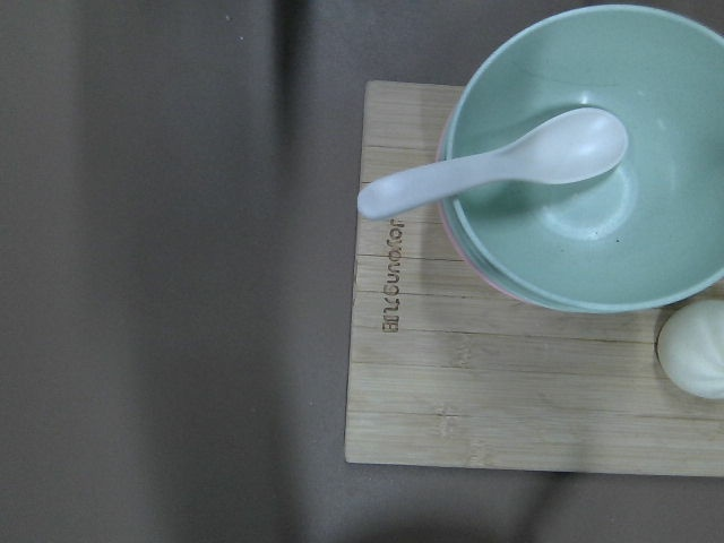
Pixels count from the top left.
Measured from the camera, the closer of the spot at pixel (x=518, y=66) and the spot at pixel (x=85, y=472) is the spot at pixel (x=518, y=66).
From the viewpoint of this photo, the spot at pixel (x=424, y=368) is 33.1cm away.
The distance from the camera to the spot at pixel (x=421, y=475) comes out to 34.0cm.
Looking through the camera, the spot at pixel (x=672, y=346) is about 32.0cm away.
